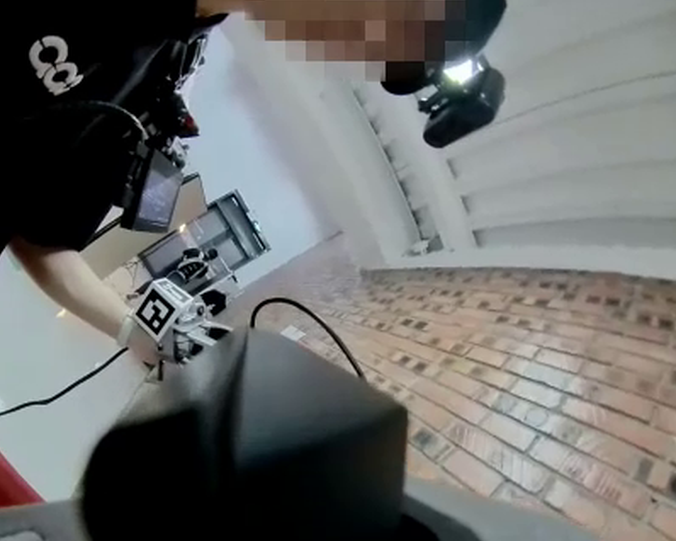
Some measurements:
Operator: How far do you reckon the surface at [118, 381] is from the surface at [486, 155]?
A. 3.46 m B. 8.12 m C. 5.30 m D. 12.44 m
Robot: A. 3.46 m
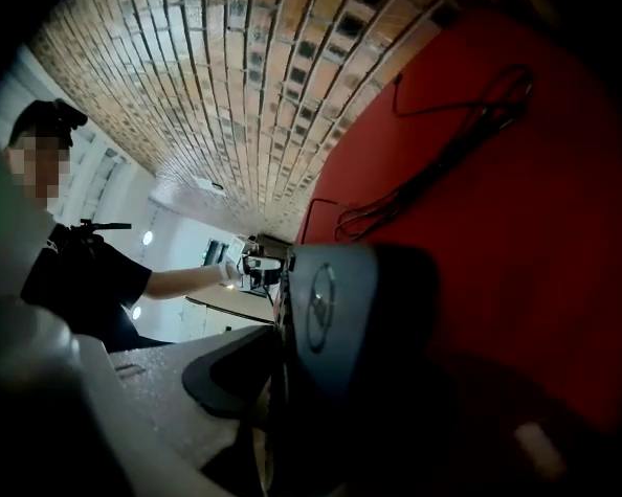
Operator: How far do you reckon the surface at [434, 141] is from the surface at [244, 197]?
A. 5.15 m B. 2.28 m C. 3.43 m D. 1.52 m
Robot: D. 1.52 m
